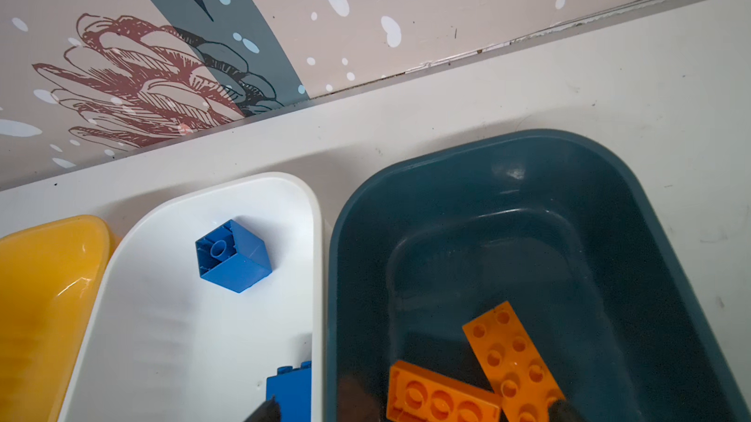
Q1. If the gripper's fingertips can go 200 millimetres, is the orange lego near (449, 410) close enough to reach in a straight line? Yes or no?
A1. yes

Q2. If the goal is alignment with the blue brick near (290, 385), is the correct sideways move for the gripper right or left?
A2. left

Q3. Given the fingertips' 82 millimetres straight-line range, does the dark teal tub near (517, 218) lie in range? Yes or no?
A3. no

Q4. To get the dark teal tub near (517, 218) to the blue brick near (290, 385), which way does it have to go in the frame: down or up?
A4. down

